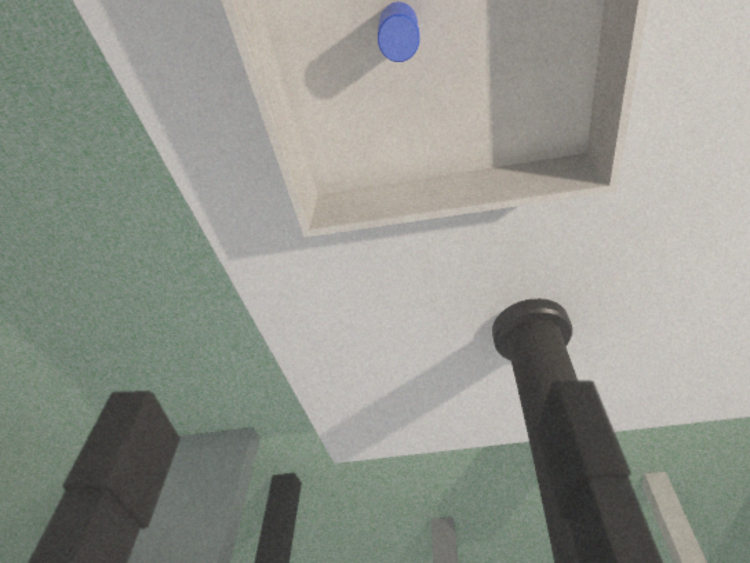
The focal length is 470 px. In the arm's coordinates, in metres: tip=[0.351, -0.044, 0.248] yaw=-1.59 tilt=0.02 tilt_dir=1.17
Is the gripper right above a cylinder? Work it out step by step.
Cylinder: at (399, 32)
Spot straight below the gripper: (383, 46)
Offset right in the picture ≈ 0.012 m
Offset up in the picture ≈ 0.018 m
Picture right, in the arm's axes = (cos(yaw), sin(yaw)) = (cos(-1.59), sin(-1.59)) = (-0.019, -1.000)
Picture up, in the arm's axes = (-sin(yaw), cos(yaw)) = (1.000, -0.019)
Move = offset right × picture right + offset up × picture up = 0.012 × (-0.019, -1.000) + 0.018 × (1.000, -0.019) = (0.018, -0.012) m
Goal = tip + move = (0.351, -0.044) + (0.018, -0.012) = (0.369, -0.056) m
Distance to move = √(0.018² + (-0.012)²) = 0.022 m
Lined up (within 0.02 m)? 0.022 ≥ 0.02, so no
